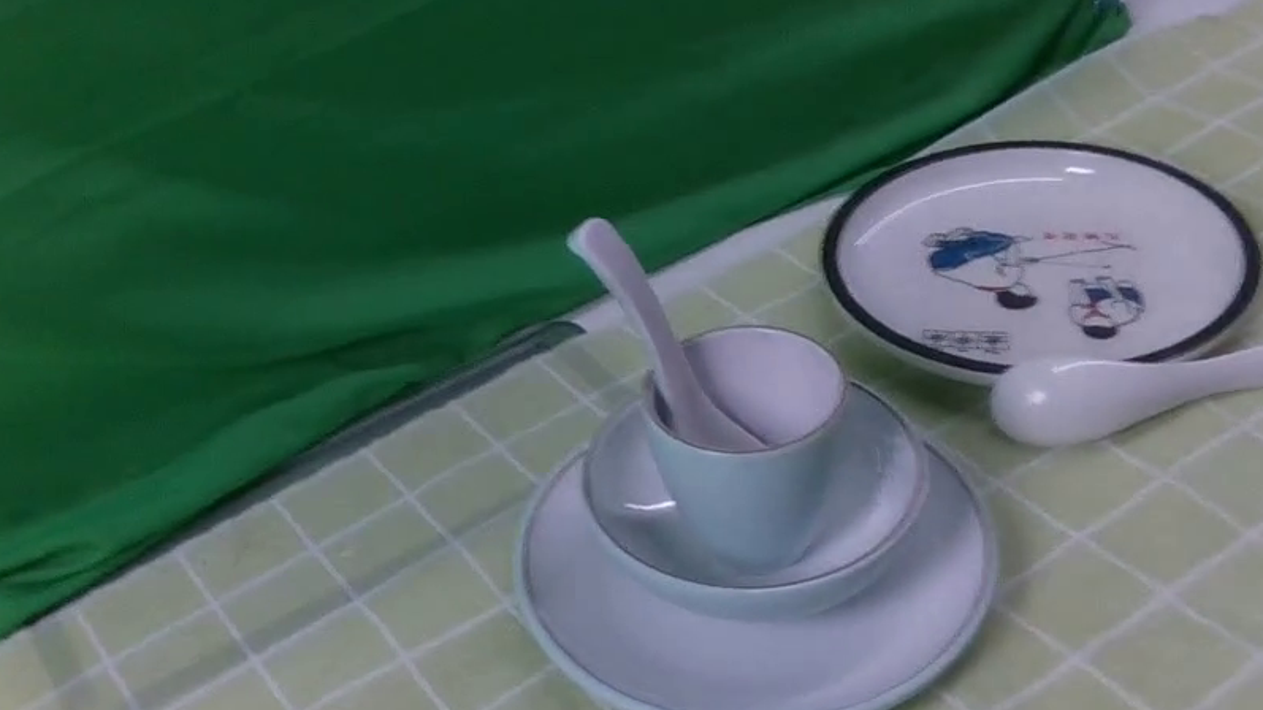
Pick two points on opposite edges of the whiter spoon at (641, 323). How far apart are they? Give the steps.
Actual size ~ 9.7 cm
Endpoints: (577, 228), (728, 451)
Size in the image = sqrt((728 - 577)**2 + (451 - 228)**2) = 269 px
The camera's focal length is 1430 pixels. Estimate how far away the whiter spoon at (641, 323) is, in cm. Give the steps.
Depth = focal length * actual size / size in the image = 1430 * 9.7 / 269 = 51.6 cm
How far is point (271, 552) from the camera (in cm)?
61.1
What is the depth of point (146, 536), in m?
0.619
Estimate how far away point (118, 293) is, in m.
0.591
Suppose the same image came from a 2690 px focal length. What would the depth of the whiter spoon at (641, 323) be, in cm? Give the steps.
Depth = focal length * actual size / size in the image = 2690 * 9.7 / 269 = 97.0 cm
